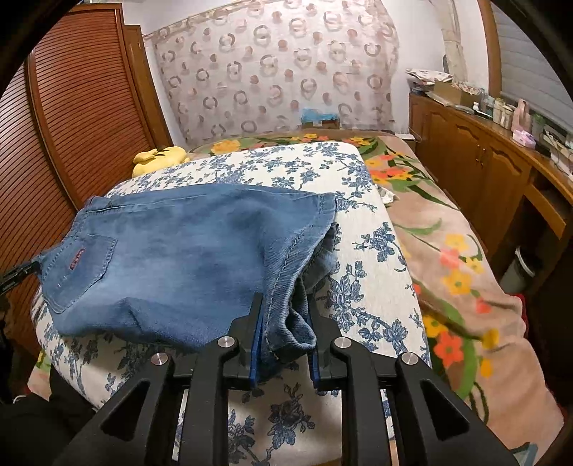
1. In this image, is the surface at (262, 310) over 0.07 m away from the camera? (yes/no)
yes
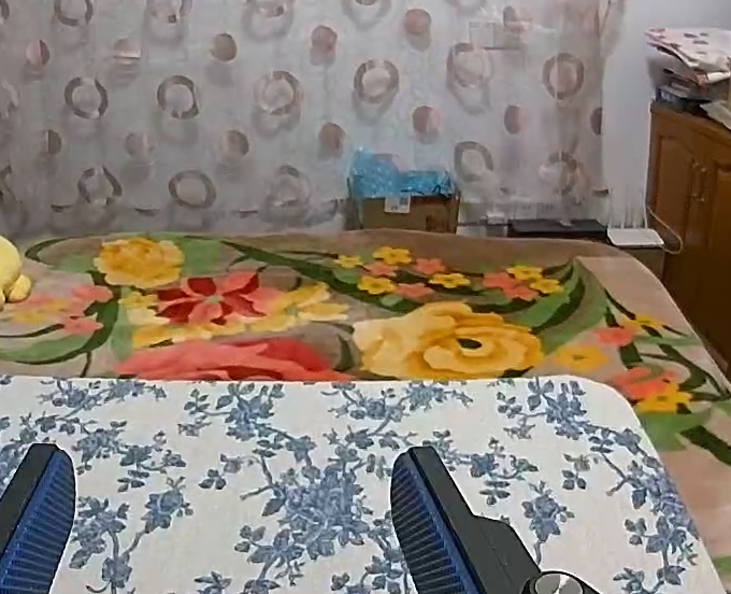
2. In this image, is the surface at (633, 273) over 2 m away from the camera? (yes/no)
no
